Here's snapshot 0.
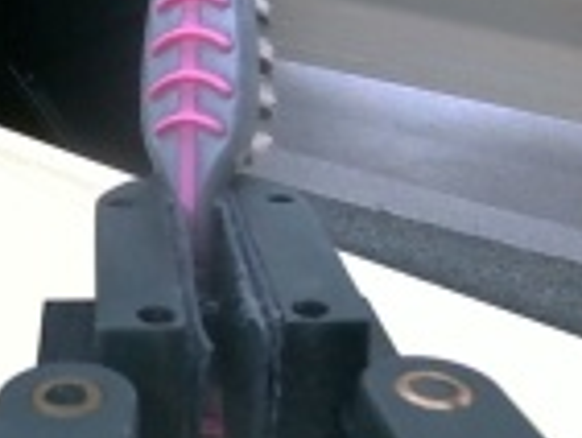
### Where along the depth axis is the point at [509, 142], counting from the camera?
1.71 m or so.

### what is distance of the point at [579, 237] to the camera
Around 1.60 m.

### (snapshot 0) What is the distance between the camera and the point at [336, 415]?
I'd say 0.08 m.

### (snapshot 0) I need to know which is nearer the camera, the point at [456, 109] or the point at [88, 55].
The point at [88, 55].

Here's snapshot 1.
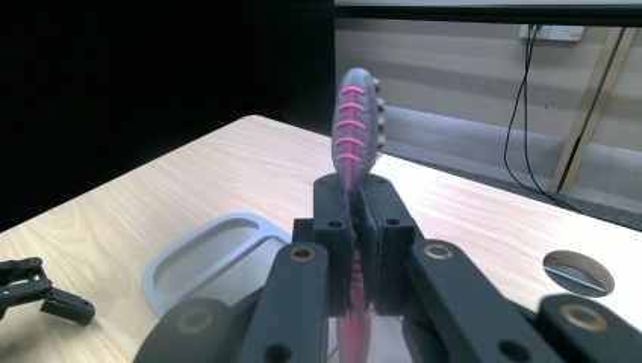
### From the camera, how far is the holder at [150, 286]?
0.18 m, roughly.

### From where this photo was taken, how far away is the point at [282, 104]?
The depth is 1.61 m.

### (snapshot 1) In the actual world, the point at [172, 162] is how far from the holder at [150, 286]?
Best guess: 0.39 m.

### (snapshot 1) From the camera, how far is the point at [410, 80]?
1.50 m or so.

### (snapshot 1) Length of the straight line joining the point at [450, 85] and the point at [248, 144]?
~1.13 m

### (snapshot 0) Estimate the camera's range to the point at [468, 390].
It's about 0.08 m away.

